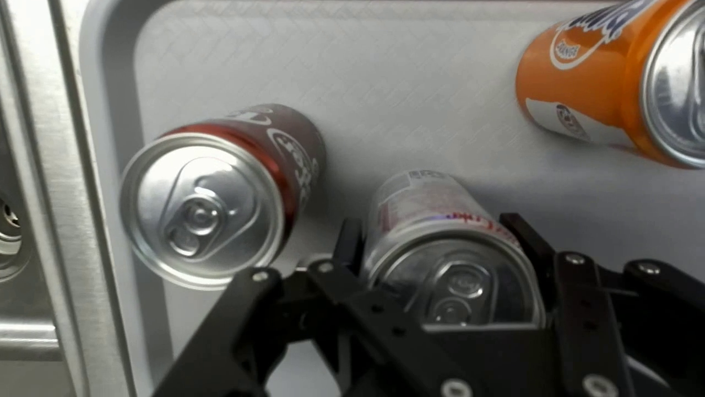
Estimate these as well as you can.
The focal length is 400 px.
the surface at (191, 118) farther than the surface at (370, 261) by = 103 millimeters
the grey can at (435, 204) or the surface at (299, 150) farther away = the surface at (299, 150)
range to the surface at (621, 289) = 118 millimeters
